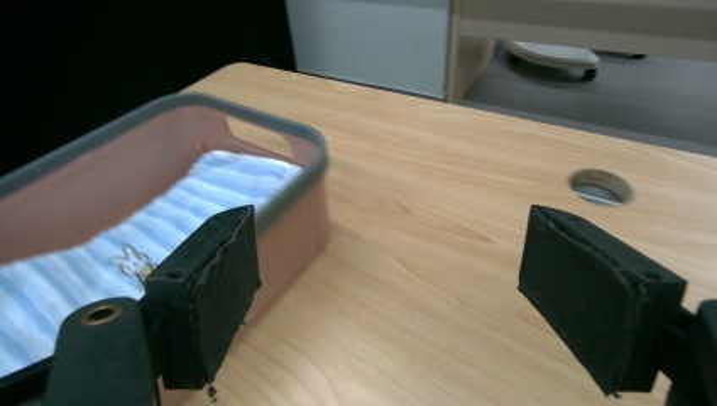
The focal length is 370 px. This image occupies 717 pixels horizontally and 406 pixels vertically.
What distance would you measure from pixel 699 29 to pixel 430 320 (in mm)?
1254

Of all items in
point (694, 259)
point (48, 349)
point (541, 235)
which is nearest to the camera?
point (541, 235)

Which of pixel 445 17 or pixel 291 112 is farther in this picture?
pixel 445 17

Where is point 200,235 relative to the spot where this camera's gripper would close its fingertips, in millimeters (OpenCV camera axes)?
(-42, 0, -35)

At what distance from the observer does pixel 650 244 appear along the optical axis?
27.2 centimetres

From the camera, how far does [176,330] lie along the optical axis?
64mm

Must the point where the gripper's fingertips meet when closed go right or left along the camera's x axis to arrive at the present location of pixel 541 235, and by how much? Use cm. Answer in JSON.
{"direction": "right", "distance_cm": 3.5}

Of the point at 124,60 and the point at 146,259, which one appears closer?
the point at 146,259

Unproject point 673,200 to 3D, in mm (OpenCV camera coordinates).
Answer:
(260, -2, 300)

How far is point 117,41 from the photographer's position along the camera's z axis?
1239mm

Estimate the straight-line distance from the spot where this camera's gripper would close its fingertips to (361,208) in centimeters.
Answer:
21.6

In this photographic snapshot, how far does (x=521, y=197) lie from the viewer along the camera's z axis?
320 mm

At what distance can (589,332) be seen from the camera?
73 mm

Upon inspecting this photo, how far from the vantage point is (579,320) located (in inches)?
2.97

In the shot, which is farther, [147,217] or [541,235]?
[147,217]

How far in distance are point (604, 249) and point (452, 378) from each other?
0.174 m

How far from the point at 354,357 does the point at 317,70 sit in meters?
1.607

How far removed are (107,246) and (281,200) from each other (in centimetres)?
16.3

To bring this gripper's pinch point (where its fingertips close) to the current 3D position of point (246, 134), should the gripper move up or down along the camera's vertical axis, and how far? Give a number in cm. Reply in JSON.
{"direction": "up", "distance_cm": 7.2}

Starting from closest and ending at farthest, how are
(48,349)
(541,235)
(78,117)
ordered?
(541,235), (48,349), (78,117)

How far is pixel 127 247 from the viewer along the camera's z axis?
0.280 meters

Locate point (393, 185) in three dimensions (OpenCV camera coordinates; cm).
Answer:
(3.3, -1.6, 34.7)

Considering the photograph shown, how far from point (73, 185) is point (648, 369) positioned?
36.1 cm

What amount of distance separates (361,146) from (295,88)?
0.179 metres

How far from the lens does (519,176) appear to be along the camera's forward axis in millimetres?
339

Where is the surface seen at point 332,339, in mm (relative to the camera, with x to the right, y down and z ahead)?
(-17, 90, 242)

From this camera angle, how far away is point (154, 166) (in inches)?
13.40
